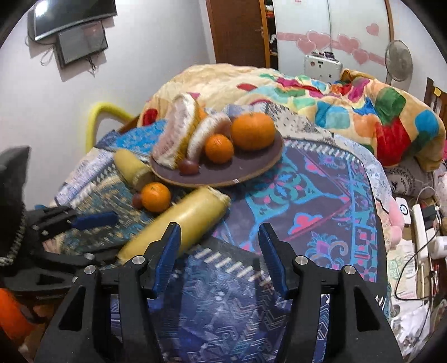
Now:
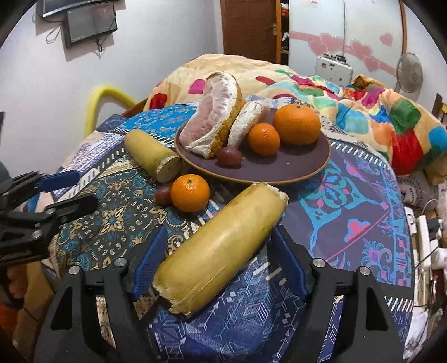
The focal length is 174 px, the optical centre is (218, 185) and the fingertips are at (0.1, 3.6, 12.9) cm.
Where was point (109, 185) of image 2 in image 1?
[102, 195]
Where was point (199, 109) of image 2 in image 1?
[166, 128]
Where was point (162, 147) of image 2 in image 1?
[139, 162]
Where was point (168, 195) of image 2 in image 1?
[140, 200]
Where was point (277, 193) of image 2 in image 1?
[215, 195]
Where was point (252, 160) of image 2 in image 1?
[210, 167]
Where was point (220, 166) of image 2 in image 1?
[181, 174]
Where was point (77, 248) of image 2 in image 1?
[77, 243]
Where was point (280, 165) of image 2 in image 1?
[232, 169]
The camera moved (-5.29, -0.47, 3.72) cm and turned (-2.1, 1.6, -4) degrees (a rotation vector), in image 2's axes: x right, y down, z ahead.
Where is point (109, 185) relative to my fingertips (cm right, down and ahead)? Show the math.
In image 1: (102, 195)
Lens distortion: too large to triangulate
Estimated depth ≈ 18.5 cm
Right of the camera ≈ -13.5 cm
Down from the camera ≈ 0.0 cm
From the fingertips = (right, down, depth) − fingertips = (-13.5, 0.0, 18.5) − (0.1, 3.6, 12.9) = (-13.6, -3.6, 5.6) cm
Would the fingertips close on that exact spot? no
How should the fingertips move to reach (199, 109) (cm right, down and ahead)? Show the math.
In image 1: (166, 128)
Lens distortion: too large to triangulate
Estimated depth ≈ 18.8 cm
Right of the camera ≈ -2.2 cm
Down from the camera ≈ -8.9 cm
From the fingertips = (right, down, depth) − fingertips = (-2.2, -8.9, 18.8) − (0.1, 3.6, 12.9) = (-2.3, -12.5, 5.9) cm
Would the fingertips close on that exact spot? no
